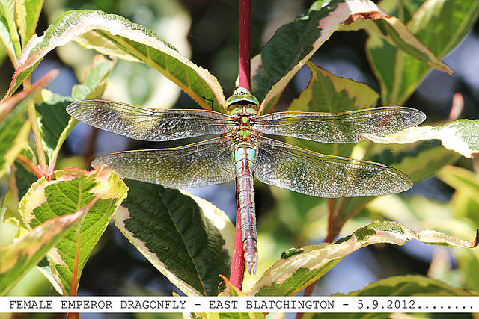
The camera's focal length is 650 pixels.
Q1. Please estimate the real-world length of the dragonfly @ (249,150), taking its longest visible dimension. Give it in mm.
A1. 111 mm

